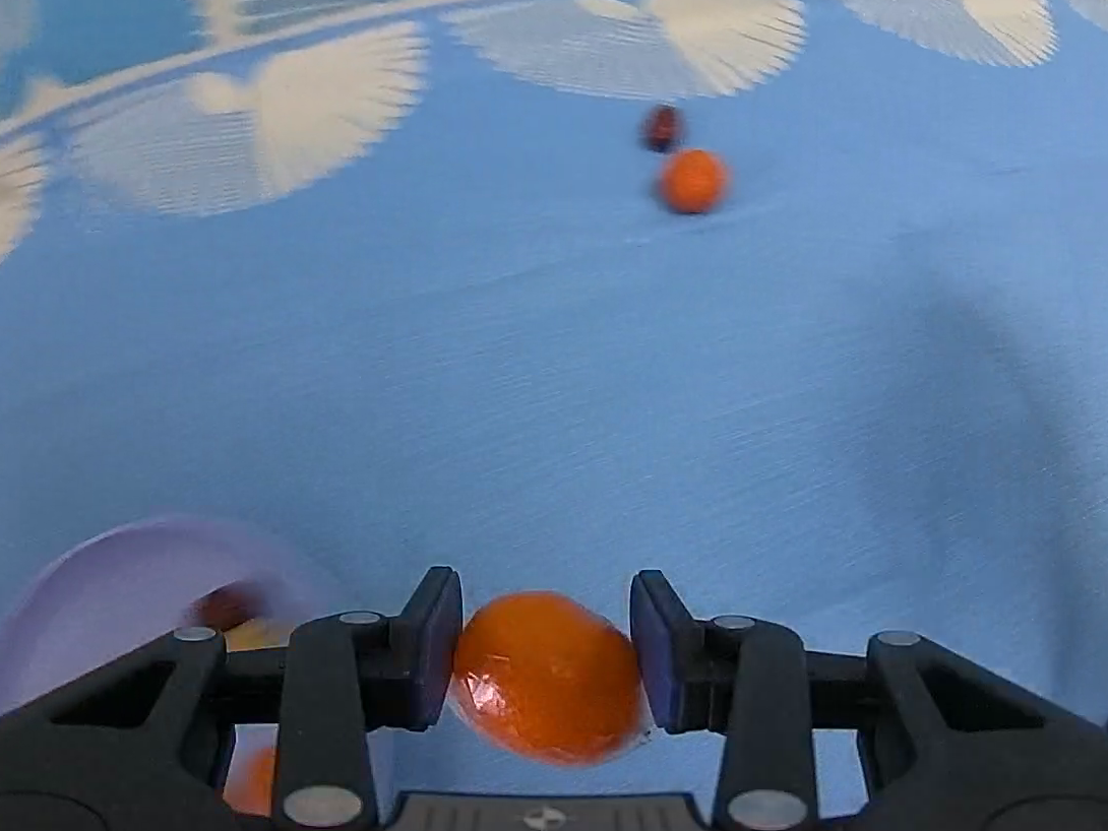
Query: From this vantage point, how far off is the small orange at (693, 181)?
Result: Roughly 395 mm from the viewpoint.
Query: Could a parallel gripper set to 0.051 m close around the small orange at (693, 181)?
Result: Yes.
